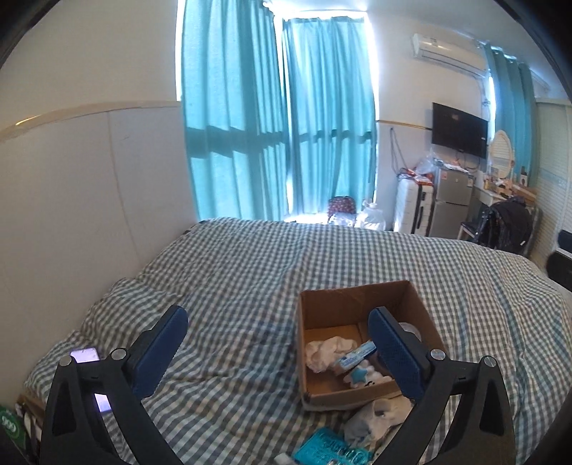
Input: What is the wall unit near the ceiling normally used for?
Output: Cooling the room's air
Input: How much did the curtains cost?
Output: The photo doesn't show what the curtains cost, so I can't tell.
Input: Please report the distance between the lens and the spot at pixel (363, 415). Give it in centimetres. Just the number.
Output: 21.2
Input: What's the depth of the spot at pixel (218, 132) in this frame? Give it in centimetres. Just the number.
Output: 100.2
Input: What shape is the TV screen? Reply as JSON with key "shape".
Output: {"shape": "rectangular"}
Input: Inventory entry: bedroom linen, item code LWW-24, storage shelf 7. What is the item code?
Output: The item code is LWW-24.
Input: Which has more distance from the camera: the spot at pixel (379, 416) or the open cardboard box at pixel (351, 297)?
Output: open cardboard box
